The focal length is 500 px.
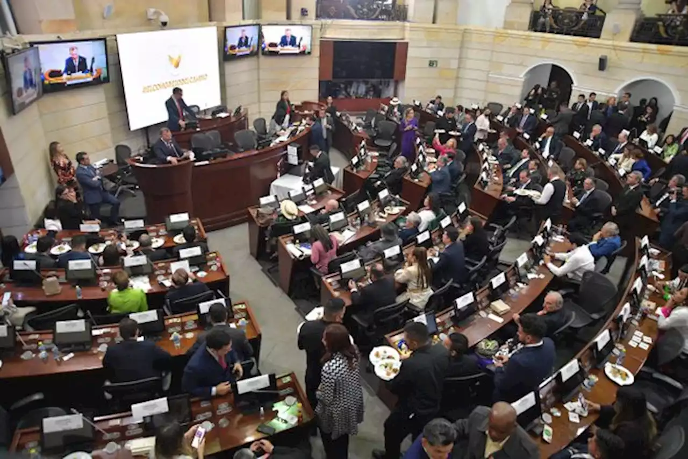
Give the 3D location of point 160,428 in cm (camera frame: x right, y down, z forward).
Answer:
(-133, 144, 360)

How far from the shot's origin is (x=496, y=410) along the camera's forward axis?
363 centimetres

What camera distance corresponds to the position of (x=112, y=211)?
8.97 metres

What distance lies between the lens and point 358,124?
50.6 ft

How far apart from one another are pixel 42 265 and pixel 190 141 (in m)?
5.97

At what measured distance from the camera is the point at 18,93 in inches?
299

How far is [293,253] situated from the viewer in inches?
290

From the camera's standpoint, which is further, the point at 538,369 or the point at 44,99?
the point at 44,99

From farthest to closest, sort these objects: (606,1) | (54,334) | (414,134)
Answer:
(606,1) > (414,134) > (54,334)

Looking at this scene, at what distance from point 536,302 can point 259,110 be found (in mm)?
12137

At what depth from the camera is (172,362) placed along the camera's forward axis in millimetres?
5148

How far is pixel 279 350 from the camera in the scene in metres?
6.70

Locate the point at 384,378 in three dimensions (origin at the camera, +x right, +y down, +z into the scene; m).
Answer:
(0.40, 1.46, 4.89)

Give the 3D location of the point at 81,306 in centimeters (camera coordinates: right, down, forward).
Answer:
(-320, 94, 609)

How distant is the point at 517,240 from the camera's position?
32.3 feet

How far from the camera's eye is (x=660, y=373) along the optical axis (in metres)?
5.39

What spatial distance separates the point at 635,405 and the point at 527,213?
608 cm

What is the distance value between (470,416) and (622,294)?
16.3ft

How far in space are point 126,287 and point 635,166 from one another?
10091 millimetres

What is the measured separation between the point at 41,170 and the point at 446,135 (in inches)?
377

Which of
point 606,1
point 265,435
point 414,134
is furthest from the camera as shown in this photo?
point 606,1

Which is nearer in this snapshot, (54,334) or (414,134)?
(54,334)

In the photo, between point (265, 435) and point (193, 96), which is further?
point (193, 96)
